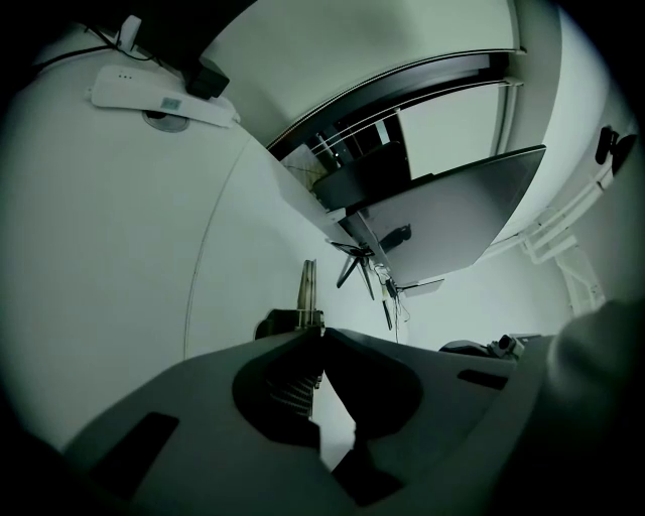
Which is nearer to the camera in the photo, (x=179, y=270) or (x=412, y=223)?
(x=179, y=270)

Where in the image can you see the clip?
(307, 289)

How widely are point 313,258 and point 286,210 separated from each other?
0.349 feet

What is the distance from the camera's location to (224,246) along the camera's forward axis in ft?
0.480

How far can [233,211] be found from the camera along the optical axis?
0.168m

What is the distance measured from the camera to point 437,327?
161.0 centimetres

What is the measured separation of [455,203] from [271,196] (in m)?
0.309

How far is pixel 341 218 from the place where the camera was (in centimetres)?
46.4

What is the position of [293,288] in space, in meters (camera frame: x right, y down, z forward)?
(-0.041, 0.050, 0.221)

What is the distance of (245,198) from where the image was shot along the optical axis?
19.2 cm

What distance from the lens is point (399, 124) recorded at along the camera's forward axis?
0.411 m

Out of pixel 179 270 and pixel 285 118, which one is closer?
pixel 179 270

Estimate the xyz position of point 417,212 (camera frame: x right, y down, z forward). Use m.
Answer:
(0.157, -0.071, 0.220)

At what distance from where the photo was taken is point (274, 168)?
0.279 m

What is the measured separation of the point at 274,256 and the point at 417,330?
7.479ft

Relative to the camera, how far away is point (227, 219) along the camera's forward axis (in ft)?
0.519

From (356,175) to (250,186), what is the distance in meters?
0.244

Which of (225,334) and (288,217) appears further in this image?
(288,217)
